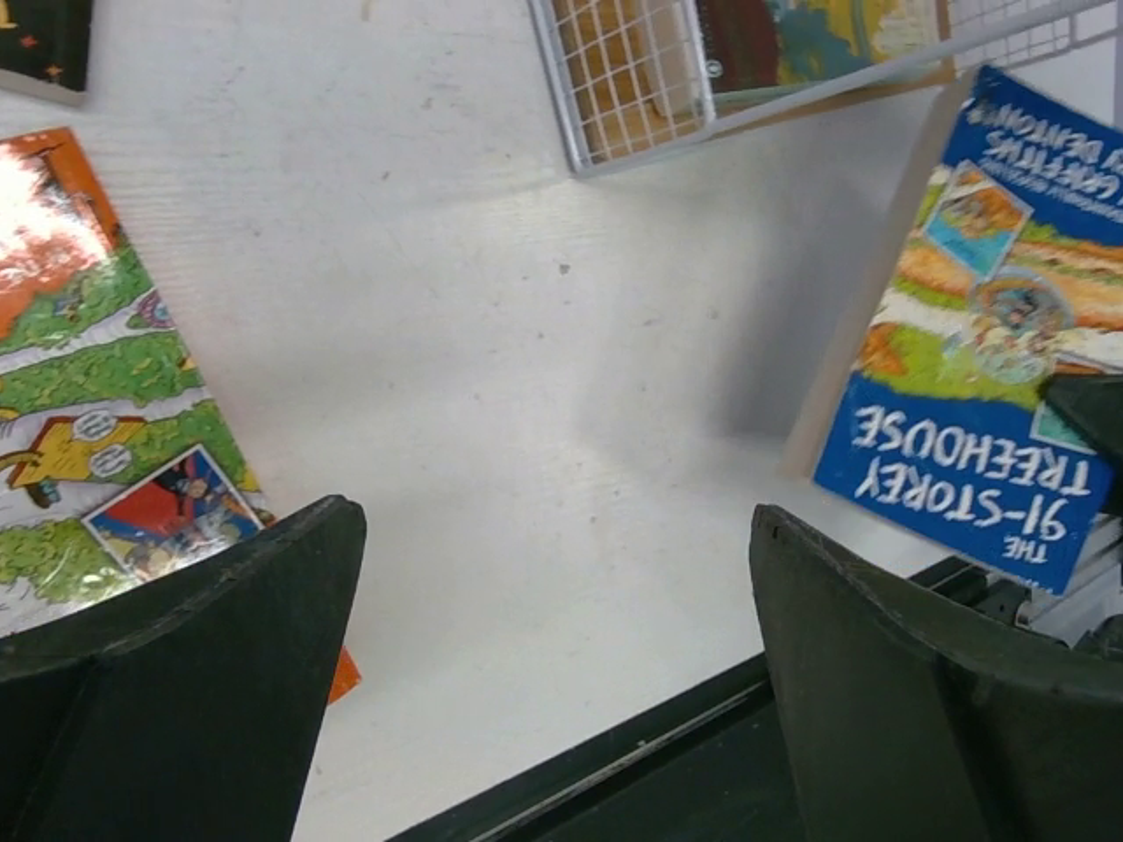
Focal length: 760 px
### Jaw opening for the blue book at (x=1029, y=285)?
11.4 cm.

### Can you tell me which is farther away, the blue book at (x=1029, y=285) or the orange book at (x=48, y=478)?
The blue book.

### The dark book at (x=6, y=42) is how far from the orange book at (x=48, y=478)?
11.9 cm.

